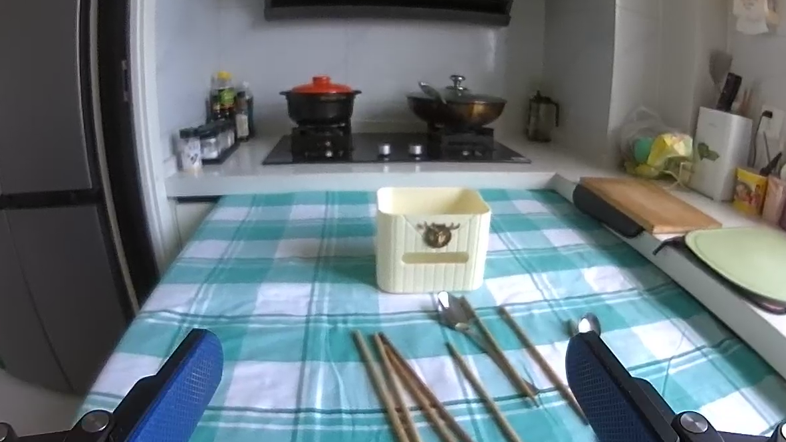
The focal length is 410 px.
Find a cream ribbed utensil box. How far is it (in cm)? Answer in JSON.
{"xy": [429, 230], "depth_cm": 57.1}
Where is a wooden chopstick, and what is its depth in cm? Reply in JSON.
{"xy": [463, 365], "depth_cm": 45.2}
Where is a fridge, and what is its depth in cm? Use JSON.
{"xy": [71, 309], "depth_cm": 97.2}
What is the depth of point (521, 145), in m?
1.387
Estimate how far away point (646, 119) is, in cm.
106.5
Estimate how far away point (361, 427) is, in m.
0.367
